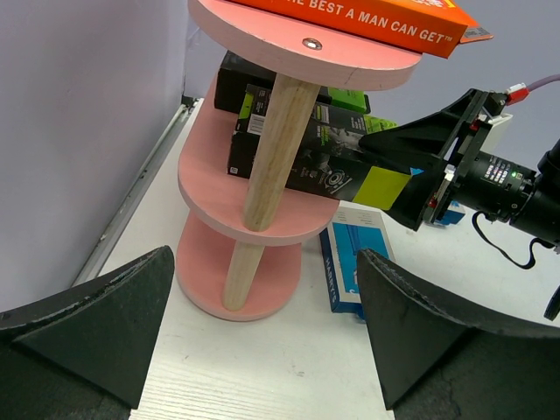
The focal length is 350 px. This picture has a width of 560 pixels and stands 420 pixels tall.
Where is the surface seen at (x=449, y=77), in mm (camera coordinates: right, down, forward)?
(350, -280, 698)

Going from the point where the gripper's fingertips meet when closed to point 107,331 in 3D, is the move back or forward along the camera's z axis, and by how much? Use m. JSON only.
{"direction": "back", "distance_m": 0.059}

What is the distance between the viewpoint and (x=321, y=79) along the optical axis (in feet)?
0.674

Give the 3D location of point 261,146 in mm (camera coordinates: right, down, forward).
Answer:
(-13, -50, 256)

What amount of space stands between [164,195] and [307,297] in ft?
0.952

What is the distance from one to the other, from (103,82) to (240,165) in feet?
0.714

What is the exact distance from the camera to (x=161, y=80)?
62.6cm

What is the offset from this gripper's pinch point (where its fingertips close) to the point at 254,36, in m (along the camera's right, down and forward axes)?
(-0.009, -0.119, 0.047)

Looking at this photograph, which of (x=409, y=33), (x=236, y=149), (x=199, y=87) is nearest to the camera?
(x=409, y=33)

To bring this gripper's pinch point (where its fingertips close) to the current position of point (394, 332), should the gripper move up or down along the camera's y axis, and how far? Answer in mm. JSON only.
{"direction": "down", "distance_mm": 19}

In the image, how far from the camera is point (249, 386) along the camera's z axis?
1.341ft

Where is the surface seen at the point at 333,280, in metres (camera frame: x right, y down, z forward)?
(0.083, 0.099, 0.512)

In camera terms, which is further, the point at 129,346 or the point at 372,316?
the point at 372,316

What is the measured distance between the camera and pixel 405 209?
370mm

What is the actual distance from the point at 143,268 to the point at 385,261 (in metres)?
0.084

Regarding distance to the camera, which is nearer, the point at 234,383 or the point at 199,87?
the point at 234,383

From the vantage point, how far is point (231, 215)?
32.2 centimetres

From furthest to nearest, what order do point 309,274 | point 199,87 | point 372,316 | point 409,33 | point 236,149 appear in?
point 199,87
point 309,274
point 236,149
point 409,33
point 372,316

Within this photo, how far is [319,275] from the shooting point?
21.33 inches

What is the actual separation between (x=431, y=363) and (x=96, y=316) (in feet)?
0.268

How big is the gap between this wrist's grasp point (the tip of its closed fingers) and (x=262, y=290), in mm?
332

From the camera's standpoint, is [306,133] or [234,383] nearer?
[306,133]

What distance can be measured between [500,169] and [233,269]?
290 millimetres

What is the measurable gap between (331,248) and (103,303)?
47.3 cm

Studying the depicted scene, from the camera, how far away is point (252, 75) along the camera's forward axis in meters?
0.402

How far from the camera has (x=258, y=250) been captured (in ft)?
1.145

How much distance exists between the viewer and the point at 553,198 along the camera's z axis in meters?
0.316
